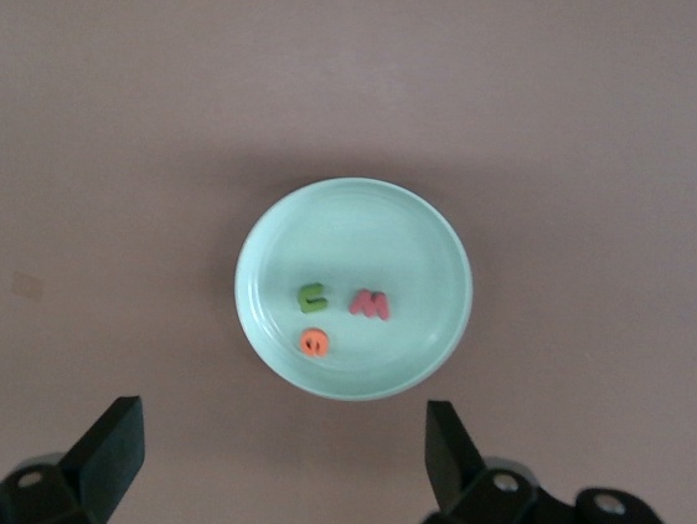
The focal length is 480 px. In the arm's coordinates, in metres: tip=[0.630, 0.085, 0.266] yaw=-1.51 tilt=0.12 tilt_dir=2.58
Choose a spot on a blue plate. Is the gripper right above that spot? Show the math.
Blue plate: pixel (349, 235)
Spot straight below the gripper: (325, 239)
Offset right in the picture ≈ 0.020 m
Offset up in the picture ≈ 0.004 m
Picture right, in the arm's axes = (cos(yaw), sin(yaw)) = (cos(-1.51), sin(-1.51)) = (0.061, -0.998)
Picture up, in the arm's axes = (-sin(yaw), cos(yaw)) = (0.998, 0.061)
Move = offset right × picture right + offset up × picture up = 0.020 × (0.061, -0.998) + 0.004 × (0.998, 0.061) = (0.005, -0.020) m
Goal = tip + move = (0.630, 0.085) + (0.005, -0.020) = (0.635, 0.065) m
Distance to move = √(0.005² + (-0.020)²) = 0.021 m
Lined up (within 0.02 m)? 0.021 ≥ 0.02, so no
